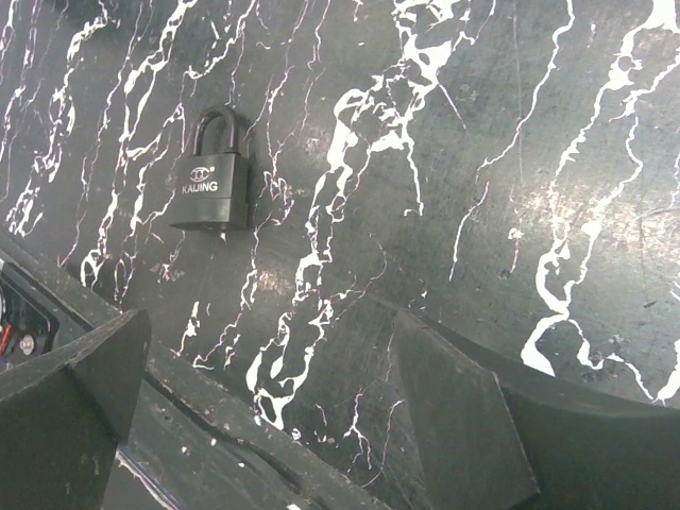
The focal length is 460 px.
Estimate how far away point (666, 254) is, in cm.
19.5
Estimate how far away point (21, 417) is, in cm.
8.2
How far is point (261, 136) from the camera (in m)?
0.317
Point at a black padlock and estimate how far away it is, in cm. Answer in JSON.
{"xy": [209, 206], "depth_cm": 30.2}
